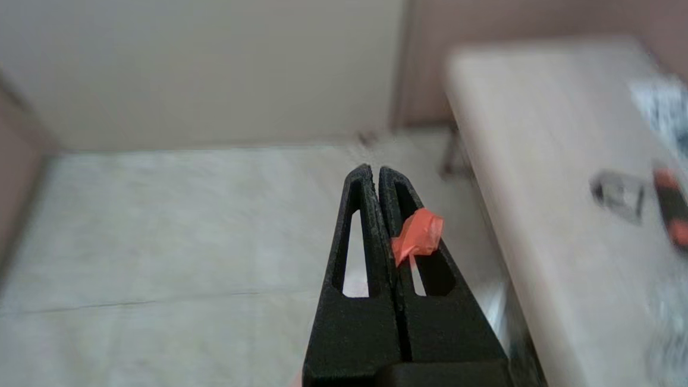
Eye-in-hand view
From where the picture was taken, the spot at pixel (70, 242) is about 38.7in away.
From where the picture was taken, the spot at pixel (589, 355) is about 17.5in away.
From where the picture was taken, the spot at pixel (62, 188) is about 42.1in away.
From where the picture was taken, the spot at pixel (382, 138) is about 43.9in away.
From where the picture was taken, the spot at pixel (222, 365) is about 32.2in away.
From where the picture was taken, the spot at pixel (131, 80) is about 36.7in away.
